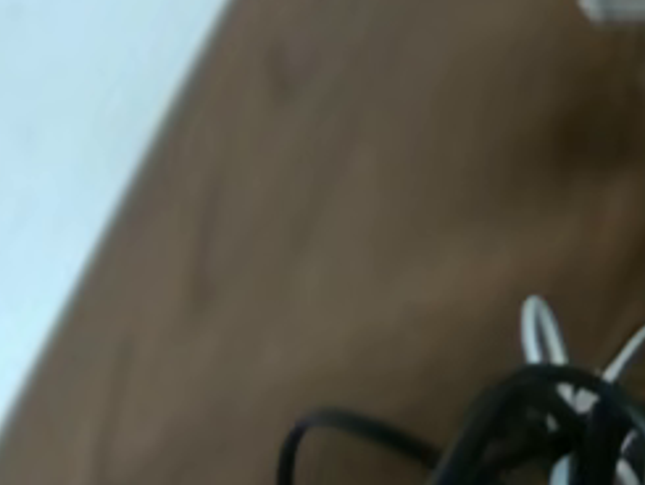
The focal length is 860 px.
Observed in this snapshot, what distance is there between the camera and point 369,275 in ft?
1.339

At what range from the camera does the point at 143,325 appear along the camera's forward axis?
0.478m

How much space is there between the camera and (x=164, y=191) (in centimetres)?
52.5

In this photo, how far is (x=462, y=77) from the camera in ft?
1.429

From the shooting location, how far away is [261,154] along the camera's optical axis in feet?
1.614

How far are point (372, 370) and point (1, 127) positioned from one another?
0.249 meters

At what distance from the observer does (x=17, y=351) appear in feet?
1.668

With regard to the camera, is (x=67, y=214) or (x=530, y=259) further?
(x=67, y=214)

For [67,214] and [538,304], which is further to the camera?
[67,214]

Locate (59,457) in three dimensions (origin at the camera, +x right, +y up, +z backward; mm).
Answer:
(-137, -113, -466)

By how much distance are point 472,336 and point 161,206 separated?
231mm

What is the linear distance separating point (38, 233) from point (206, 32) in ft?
0.564

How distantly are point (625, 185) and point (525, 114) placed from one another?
0.224 feet

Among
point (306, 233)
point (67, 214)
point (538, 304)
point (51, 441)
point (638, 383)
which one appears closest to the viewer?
point (638, 383)

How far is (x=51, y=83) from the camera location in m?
0.503

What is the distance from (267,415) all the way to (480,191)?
0.472 feet

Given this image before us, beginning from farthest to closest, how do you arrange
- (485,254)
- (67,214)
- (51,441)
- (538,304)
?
(67,214) → (51,441) → (485,254) → (538,304)

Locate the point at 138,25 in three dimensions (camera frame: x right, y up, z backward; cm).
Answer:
(-11.0, 13.2, -54.1)

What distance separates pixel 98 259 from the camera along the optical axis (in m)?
0.529

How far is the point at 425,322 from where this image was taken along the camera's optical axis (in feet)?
1.237

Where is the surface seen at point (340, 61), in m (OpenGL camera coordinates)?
(0.012, 0.103, -0.495)

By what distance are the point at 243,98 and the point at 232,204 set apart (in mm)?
77

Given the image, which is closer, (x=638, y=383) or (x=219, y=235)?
(x=638, y=383)
